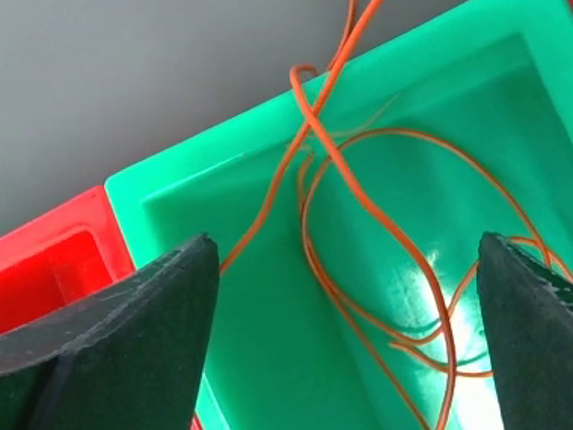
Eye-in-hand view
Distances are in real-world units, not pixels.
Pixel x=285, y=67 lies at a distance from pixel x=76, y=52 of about 0.099 m.
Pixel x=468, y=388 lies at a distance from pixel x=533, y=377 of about 0.115 m.
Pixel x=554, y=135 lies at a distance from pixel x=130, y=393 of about 0.148 m.
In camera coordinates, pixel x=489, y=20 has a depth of 0.115 m.
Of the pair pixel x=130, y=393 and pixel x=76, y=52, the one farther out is pixel x=76, y=52.
